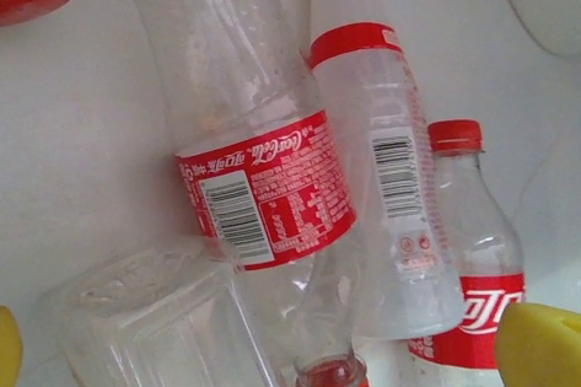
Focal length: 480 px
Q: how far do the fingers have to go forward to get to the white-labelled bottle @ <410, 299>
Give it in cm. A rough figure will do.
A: 9
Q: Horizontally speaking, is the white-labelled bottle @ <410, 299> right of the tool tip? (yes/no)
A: yes
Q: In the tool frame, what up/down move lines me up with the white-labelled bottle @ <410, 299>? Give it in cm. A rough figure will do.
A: down 7
